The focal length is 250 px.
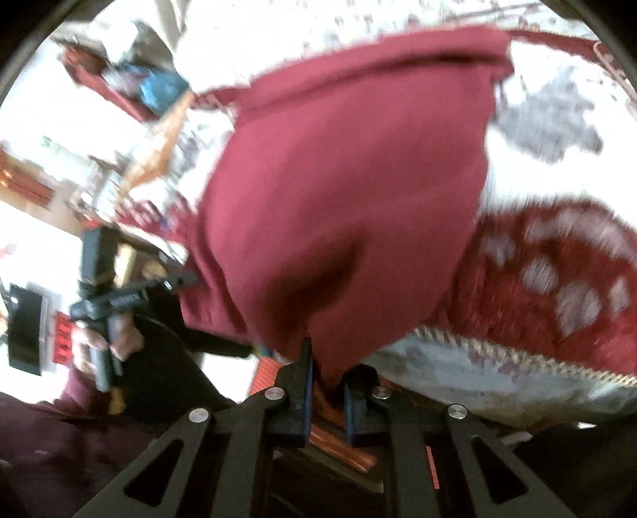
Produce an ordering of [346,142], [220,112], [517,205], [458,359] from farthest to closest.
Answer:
[220,112] → [346,142] → [458,359] → [517,205]

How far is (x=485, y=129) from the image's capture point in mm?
104

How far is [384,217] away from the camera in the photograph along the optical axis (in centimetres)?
12.7

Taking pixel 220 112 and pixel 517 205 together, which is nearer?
pixel 517 205

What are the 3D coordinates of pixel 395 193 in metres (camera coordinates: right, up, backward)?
(0.043, 0.052, -0.131)

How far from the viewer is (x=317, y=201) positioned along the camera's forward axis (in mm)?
167

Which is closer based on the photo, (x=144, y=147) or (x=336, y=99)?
(x=336, y=99)

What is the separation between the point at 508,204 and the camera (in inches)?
3.78

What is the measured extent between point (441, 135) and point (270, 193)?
14.3 cm

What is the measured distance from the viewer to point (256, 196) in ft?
0.685

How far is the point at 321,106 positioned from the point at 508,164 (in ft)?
0.594

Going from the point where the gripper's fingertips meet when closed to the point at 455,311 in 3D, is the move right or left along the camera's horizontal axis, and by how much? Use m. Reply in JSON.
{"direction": "right", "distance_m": 0.072}

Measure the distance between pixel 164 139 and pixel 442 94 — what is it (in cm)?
69.5

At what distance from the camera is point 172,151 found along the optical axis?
0.492 metres

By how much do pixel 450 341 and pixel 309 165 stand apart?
16.2 centimetres

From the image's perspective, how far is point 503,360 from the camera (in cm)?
10.1

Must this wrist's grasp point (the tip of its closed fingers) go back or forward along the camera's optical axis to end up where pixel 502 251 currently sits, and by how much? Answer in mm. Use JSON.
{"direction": "back", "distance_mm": 30}

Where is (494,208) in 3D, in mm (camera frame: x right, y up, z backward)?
(91, 39, -101)

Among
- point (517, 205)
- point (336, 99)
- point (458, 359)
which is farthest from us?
point (336, 99)

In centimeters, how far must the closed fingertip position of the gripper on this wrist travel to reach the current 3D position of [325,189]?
10.9

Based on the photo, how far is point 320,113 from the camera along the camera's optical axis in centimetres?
19.5

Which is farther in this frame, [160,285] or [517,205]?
[160,285]

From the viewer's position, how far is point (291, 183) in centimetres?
18.5

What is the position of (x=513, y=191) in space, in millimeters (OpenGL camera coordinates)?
(104, 49, -94)

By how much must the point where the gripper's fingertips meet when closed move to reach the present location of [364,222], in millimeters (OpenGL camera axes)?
(24, 71, -8)

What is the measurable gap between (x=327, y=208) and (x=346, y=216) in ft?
0.059

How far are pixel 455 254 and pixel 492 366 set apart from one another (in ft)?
0.223
